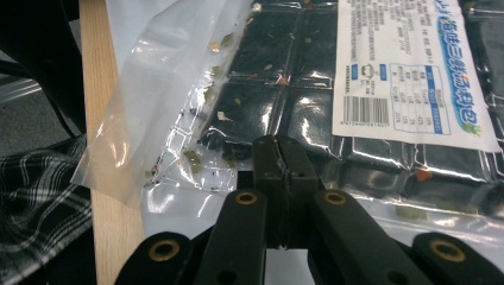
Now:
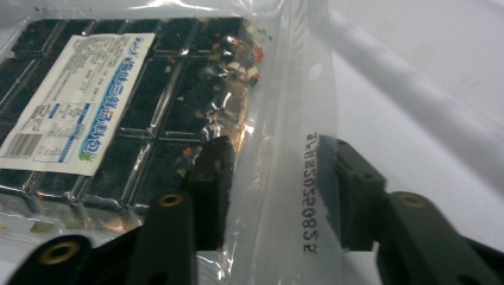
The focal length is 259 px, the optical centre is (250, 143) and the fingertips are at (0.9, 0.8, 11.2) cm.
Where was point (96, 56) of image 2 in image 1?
[395, 13]
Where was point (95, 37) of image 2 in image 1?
out of view
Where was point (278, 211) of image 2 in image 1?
out of view
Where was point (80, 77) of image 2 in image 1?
[391, 36]
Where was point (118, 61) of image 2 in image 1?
[432, 19]
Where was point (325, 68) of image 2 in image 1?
out of view
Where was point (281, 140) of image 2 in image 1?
out of view
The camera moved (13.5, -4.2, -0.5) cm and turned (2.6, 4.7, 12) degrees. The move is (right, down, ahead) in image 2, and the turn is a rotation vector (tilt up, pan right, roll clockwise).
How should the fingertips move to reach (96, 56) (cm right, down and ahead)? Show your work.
Same point in image 1: (395, 13)
Lens distortion: small
With the camera's turn undone = (395, 13) rotated by (-2.6, -4.7, -12) degrees = (339, 8)
Shift in x = 339 - 96 = 243 px
Pixels from centre = 339 - 250 = 89 px
Depth = (focal length × move right - pixels from centre × move ahead) / shift = (259 × 13.5 - 89 × (-0.5)) / 243 = (3496.5 - (-44.5)) / 243 = 3541 / 243 = 14.6 cm
Right of the camera ≈ -8.8 cm
Down from the camera ≈ -5.0 cm
Offset = (right, down, depth) - fingertips = (-8.8, -5.0, 14.6) - (0.9, 0.8, 11.2) = (-9.7, -5.8, 3.4) cm
Would the fingertips close on that exact spot? no
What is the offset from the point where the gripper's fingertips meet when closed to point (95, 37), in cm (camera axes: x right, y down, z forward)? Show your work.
Same point in image 1: out of view, so can't triangulate
Estimated depth ≈ 16.3 cm
Right of the camera = (x - centre x) × depth / focal length = (95 - 250) × 16.3 / 259 = -9.8 cm
Down from the camera = (y - centre y) × depth / focal length = (37 - 143) × 16.3 / 259 = -6.7 cm
Offset = (right, down, depth) - fingertips = (-9.8, -6.7, 16.3) - (0.9, 0.8, 11.2) = (-10.7, -7.5, 5.1) cm
Would the fingertips close on that exact spot? no
